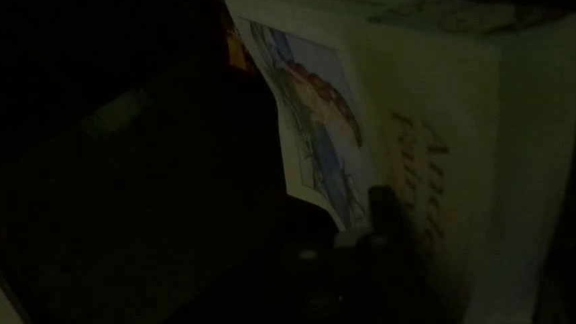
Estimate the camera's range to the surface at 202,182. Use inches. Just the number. 15.3
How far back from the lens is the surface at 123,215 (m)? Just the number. 0.373
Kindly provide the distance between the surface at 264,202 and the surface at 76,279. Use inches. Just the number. 5.6
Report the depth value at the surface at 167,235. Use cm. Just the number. 38.3
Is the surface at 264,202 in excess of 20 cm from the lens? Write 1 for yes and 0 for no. 1
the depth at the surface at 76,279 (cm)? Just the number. 36.8
